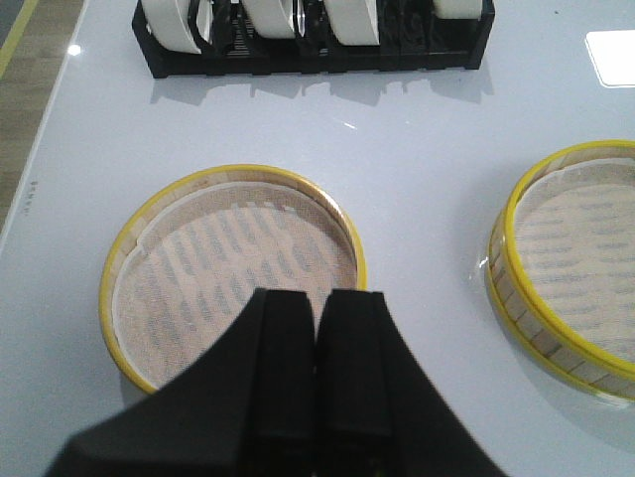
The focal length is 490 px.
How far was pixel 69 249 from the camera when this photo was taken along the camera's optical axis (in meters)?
0.49

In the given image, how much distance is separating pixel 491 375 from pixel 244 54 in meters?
0.45

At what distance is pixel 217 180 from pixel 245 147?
94mm

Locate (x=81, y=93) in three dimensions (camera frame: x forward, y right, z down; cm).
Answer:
(60.2, -29.0, -15.0)

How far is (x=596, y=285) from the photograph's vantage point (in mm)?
408

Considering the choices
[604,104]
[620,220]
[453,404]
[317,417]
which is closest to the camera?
[317,417]

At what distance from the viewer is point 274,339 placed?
9.4 centimetres

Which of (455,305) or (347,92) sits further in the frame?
(347,92)

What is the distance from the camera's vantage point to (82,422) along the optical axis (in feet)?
1.34

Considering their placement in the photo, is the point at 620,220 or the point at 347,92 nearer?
the point at 620,220

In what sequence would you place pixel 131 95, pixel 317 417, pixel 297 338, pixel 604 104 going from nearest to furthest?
pixel 317 417
pixel 297 338
pixel 604 104
pixel 131 95

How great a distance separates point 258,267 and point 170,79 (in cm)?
29.7

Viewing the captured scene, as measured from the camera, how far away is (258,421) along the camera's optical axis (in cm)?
7.3

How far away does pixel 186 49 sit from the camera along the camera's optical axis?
0.58 meters

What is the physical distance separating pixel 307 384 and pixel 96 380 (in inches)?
16.24

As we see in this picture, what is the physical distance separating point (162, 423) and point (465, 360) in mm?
388

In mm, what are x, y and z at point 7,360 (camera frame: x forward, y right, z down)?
(438, -278, 128)

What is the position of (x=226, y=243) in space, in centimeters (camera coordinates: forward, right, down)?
(46.3, -8.7, 2.6)

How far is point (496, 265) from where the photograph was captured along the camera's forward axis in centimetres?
42.0

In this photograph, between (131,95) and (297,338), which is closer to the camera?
(297,338)

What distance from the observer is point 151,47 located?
1.880ft

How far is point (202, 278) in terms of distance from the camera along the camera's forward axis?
0.45m

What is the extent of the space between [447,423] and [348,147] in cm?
48.0
